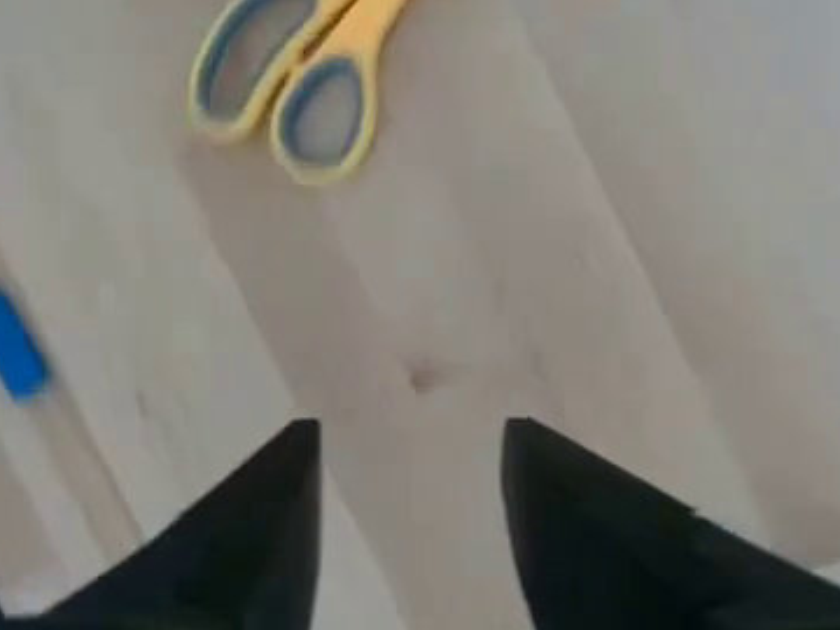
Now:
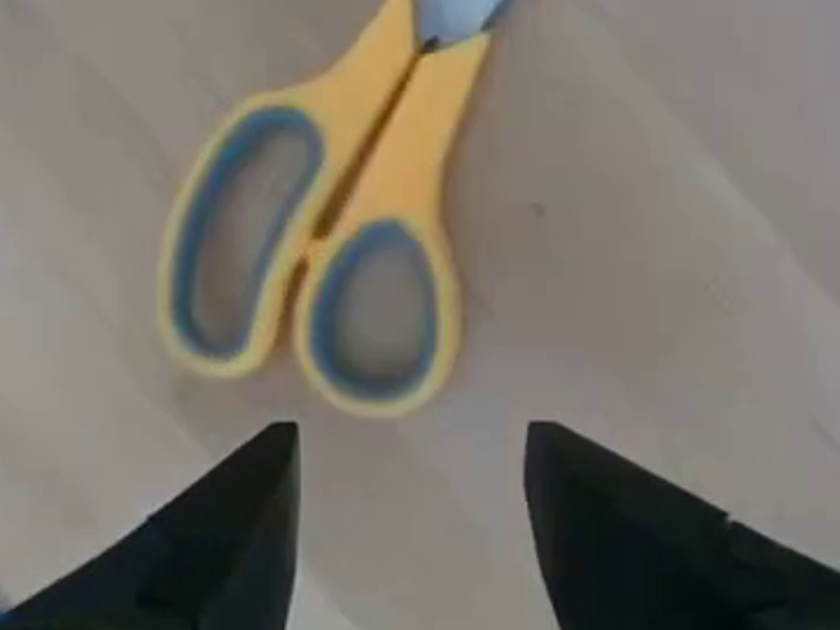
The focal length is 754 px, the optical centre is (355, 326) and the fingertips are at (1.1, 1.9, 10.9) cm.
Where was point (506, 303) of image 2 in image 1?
[405, 121]
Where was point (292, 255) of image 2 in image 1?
[281, 68]
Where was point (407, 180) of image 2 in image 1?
[364, 32]
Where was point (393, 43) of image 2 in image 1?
out of view
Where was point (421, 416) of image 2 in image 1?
[342, 187]
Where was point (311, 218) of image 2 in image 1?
[298, 46]
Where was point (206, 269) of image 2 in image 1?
[226, 64]
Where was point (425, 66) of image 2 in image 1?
out of view
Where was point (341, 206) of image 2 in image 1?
[319, 43]
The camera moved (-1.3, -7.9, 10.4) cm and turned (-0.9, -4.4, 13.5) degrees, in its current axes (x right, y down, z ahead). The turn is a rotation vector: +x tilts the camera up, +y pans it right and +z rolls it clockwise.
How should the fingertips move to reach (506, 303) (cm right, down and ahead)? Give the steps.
In image 1: (405, 121)
Lens distortion: small
With the camera's turn undone = (405, 121) rotated by (0.9, 4.4, -13.5) degrees = (412, 94)
Disparity in y = 94 - 303 = -209 px
Pixels from centre = 94 - 326 = -232 px
Depth = (focal length * move down - pixels from centre * move ahead) / disparity = (754 * (-7.9) - (-232) * 10.4) / (-209) = (-5956.6 - (-2412.8)) / (-209) = -3543.8 / (-209) = 17.0 cm
Right of the camera = (x - centre x) * depth / focal length = (506 - 355) * 17.0 / 754 = 3.4 cm
Down from the camera = (y - centre y) * depth / focal length = (303 - 326) * 17.0 / 754 = -0.5 cm
From the fingertips = (right, down, depth) - fingertips = (3.4, -0.5, 17.0) - (1.1, 1.9, 10.9) = (2.3, -2.4, 6.1) cm
Would the fingertips close on that exact spot? no
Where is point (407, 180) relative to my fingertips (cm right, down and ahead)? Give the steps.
In image 1: (364, 32)
Lens distortion: small
With the camera's turn undone = (364, 32) rotated by (0.9, 4.4, -13.5) degrees = (351, 18)
Disparity in y = 18 - 180 = -162 px
Pixels from centre = 18 - 326 = -308 px
Depth = (focal length * move down - pixels from centre * move ahead) / disparity = (754 * (-7.9) - (-308) * 10.4) / (-162) = (-5956.6 - (-3203.2)) / (-162) = -2753.4 / (-162) = 17.0 cm
Right of the camera = (x - centre x) * depth / focal length = (407 - 355) * 17.0 / 754 = 1.2 cm
Down from the camera = (y - centre y) * depth / focal length = (180 - 326) * 17.0 / 754 = -3.3 cm
From the fingertips = (right, down, depth) - fingertips = (1.2, -3.3, 17.0) - (1.1, 1.9, 10.9) = (0.1, -5.2, 6.1) cm
Would the fingertips close on that exact spot? no
